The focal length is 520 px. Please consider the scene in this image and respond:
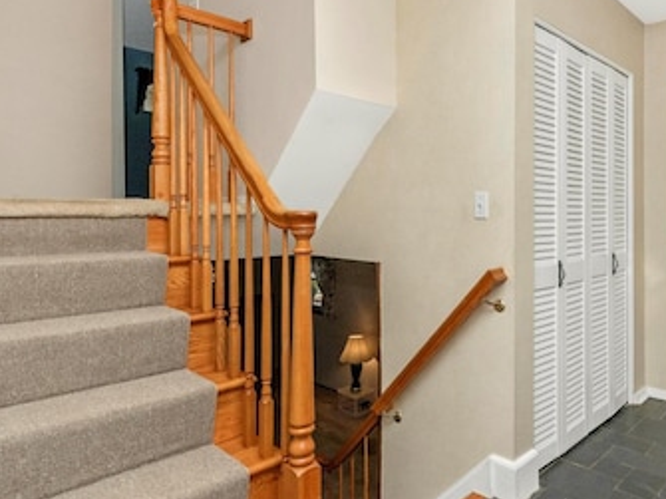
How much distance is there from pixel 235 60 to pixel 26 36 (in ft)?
5.34

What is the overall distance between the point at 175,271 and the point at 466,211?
1270mm

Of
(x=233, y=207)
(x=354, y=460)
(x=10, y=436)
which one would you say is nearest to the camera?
(x=10, y=436)

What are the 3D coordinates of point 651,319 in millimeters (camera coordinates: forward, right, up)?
(3096, 2100, -464)

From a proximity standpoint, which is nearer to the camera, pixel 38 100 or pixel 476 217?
pixel 476 217

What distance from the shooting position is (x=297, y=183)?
3.00 metres

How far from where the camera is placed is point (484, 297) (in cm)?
222

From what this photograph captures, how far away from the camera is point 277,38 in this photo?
2.70 metres

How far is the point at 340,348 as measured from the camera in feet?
11.9

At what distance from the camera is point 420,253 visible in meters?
2.62

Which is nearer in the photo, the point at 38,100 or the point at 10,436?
the point at 10,436

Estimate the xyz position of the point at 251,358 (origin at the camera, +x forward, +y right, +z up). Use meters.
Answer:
(1.96, -0.26, -0.38)

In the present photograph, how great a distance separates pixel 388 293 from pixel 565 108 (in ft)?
4.40

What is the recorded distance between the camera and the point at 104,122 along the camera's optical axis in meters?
4.09

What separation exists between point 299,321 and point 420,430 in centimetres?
130

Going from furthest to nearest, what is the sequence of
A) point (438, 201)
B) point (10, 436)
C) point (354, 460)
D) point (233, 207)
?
point (354, 460), point (438, 201), point (233, 207), point (10, 436)

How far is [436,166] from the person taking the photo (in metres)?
2.49

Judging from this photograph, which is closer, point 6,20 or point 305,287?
point 305,287

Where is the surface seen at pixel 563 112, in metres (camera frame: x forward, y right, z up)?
(2.39, 1.16, 0.69)

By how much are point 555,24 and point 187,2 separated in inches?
93.9

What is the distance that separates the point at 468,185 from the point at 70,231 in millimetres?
1627

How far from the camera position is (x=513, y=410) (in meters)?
2.17

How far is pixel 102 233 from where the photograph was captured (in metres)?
2.30
